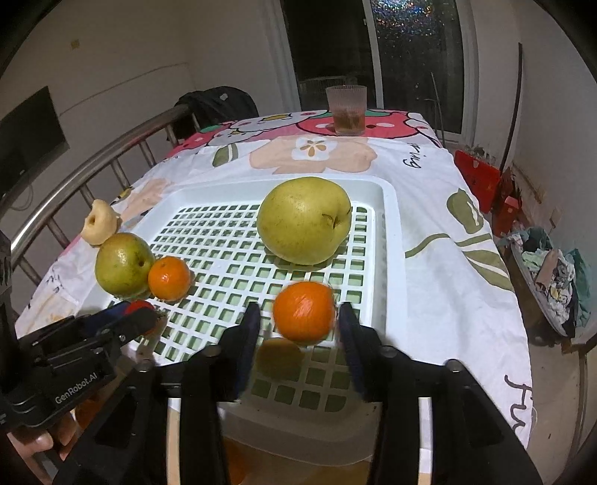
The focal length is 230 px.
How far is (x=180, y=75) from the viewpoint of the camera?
4.956ft

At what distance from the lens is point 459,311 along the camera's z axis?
135 millimetres

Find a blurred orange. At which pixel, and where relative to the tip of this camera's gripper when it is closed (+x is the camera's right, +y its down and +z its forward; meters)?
[304, 312], offset (0.003, -0.002, -0.008)

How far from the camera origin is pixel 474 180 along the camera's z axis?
1152mm

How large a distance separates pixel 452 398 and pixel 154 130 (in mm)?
910

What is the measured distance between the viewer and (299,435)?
83mm

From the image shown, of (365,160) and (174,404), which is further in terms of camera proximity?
(365,160)

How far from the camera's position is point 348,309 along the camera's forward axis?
104 mm

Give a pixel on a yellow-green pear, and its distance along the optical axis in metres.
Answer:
(304, 220), 0.150 metres

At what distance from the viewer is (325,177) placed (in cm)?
25.0

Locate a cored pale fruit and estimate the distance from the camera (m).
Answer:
(100, 222), 0.290 m

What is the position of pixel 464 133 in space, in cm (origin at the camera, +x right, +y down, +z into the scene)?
(137.7, -94.9, 132.3)

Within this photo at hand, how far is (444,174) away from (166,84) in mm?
2259

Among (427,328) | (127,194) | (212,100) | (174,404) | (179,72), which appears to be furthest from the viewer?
(179,72)

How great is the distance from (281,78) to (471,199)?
193.6 centimetres

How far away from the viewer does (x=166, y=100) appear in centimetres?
150.0

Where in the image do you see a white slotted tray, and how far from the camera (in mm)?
(392, 239), 164 mm

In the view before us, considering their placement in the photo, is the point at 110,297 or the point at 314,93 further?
the point at 314,93

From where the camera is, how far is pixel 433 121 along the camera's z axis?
4.658 ft

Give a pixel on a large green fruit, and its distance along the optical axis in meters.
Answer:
[123,263], 0.162 meters

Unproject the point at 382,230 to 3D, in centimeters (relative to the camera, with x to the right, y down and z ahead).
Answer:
(7.7, -1.7, 19.6)

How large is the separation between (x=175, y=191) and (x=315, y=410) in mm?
333

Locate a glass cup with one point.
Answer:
[346,110]
